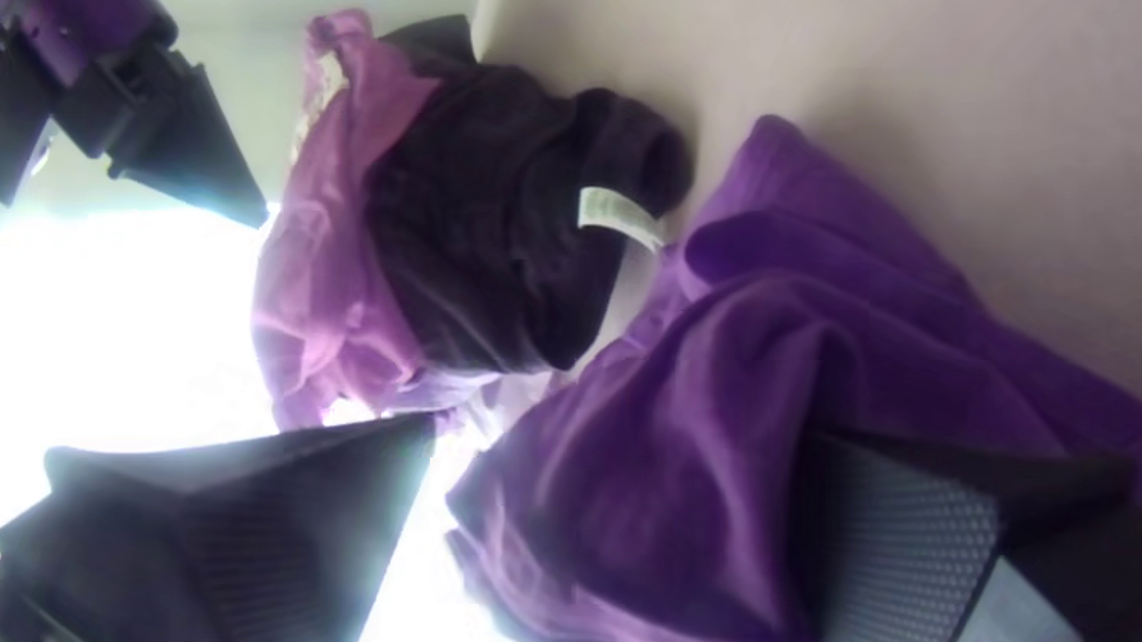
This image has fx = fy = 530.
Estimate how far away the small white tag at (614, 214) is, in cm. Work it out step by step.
Real span ~ 3.8 cm
Opposite edges: (580, 202), (664, 232)
Apparent span = sqrt((664 - 580)**2 + (232 - 202)**2) = 89 px
Depth = focal length * real span / apparent span = 530 * 3.8 / 89 = 22.6 cm
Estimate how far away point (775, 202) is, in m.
0.133
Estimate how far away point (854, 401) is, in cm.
9.2
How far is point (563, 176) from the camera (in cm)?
23.9
